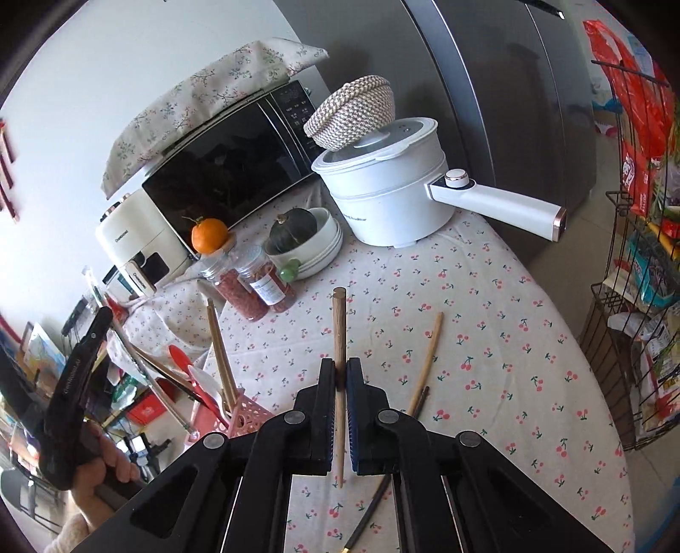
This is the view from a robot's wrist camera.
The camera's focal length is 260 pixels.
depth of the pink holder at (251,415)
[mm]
239 millimeters, roughly.

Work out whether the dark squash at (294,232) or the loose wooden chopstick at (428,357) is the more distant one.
That's the dark squash.

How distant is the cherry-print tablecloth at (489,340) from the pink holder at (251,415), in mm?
The distance is about 280 millimeters.

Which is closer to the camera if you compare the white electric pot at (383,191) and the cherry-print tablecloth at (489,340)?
The cherry-print tablecloth is closer.

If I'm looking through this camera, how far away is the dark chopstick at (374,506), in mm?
The depth is 178 millimeters.

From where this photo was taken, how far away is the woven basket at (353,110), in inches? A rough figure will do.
Roughly 13 inches from the viewpoint.

